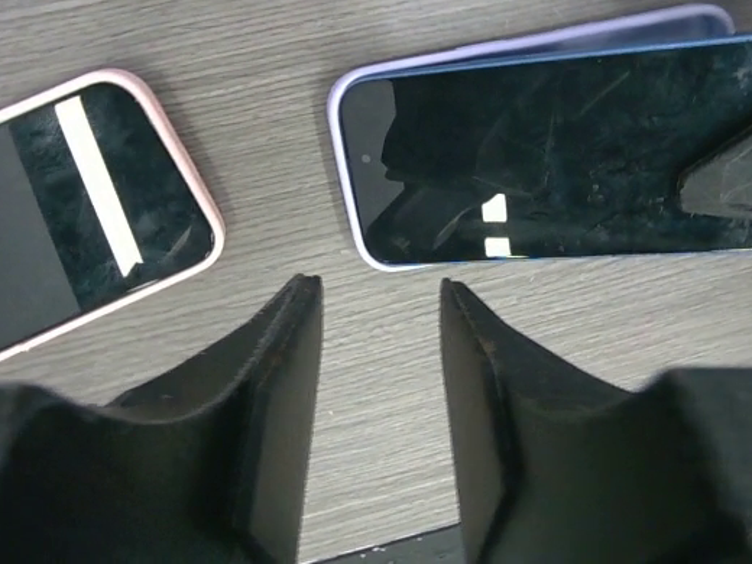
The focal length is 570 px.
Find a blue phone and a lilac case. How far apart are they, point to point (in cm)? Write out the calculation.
Blue phone: at (540, 155), depth ≈ 19.7 cm
Lilac case: at (687, 22), depth ≈ 21.0 cm
Gap across the image ≈ 7.8 cm
Depth gap = 21.0 − 19.7 = 1.3 cm
Distance = √(gap across the image² + depth gap²) = √(7.8² + 1.3²) = 7.9 cm
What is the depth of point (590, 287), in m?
0.246
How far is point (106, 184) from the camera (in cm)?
18.7
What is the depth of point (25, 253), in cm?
19.0
